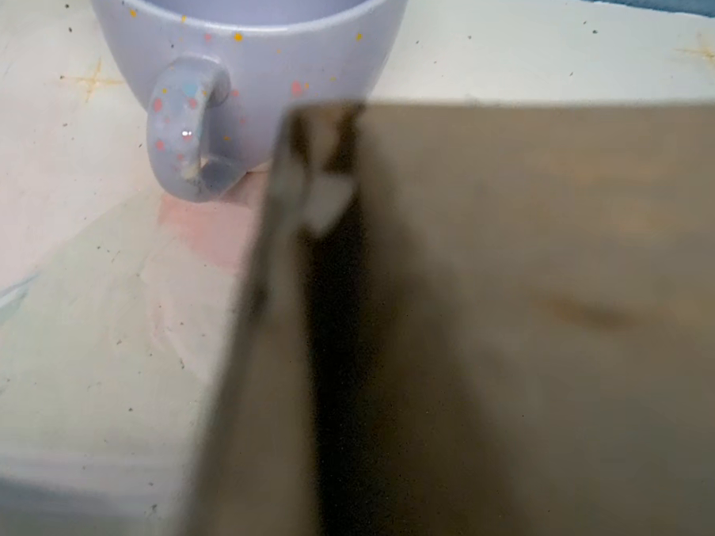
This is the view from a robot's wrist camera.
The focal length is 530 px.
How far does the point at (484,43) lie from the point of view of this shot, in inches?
12.4 in
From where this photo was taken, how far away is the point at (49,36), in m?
0.271 m
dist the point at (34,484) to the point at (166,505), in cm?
4.3 cm
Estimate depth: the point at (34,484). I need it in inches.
6.0 in
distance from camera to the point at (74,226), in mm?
209 mm
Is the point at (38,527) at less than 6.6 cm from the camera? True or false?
false
